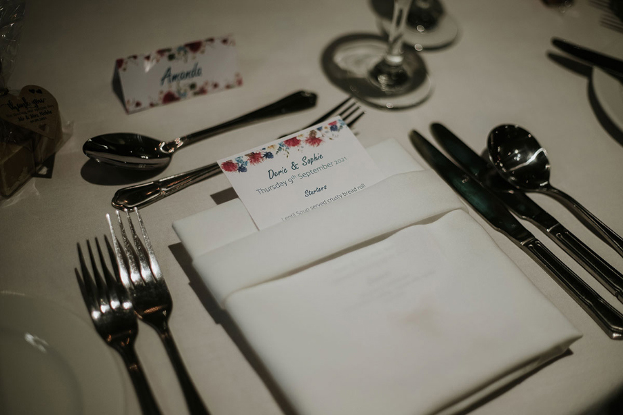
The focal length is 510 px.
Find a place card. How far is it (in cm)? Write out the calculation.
Position in the image: (300, 172)
Opposite edges: (234, 189), (368, 155)
Apparent span = √((368 − 234)² + (189 − 155)²) = 138 px
Real span ≈ 8.4 cm
Depth = focal length × real span ÷ apparent span = 510 × 8.4 ÷ 138 = 31.0 cm
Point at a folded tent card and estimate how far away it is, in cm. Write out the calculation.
Position in the image: (177, 72)
Opposite edges: (122, 86), (237, 59)
Apparent span = √((237 − 122)² + (86 − 59)²) = 118 px
Real span ≈ 8.9 cm
Depth = focal length × real span ÷ apparent span = 510 × 8.9 ÷ 118 = 38.5 cm
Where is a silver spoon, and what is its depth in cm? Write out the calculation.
Position in the image: (163, 151)
Opposite edges: (88, 156), (314, 101)
Apparent span = √((314 − 88)² + (156 − 101)²) = 233 px
Real span ≈ 15.8 cm
Depth = focal length × real span ÷ apparent span = 510 × 15.8 ÷ 233 = 34.6 cm
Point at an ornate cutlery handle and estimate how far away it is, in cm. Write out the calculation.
Position in the image: (249, 118)
Opposite edges: (165, 147), (316, 95)
Apparent span = √((316 − 165)² + (147 − 95)²) = 160 px
Real span ≈ 12.4 cm
Depth = focal length × real span ÷ apparent span = 510 × 12.4 ÷ 160 = 39.5 cm
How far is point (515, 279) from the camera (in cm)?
27.7
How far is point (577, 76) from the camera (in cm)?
46.0
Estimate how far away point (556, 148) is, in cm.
40.4
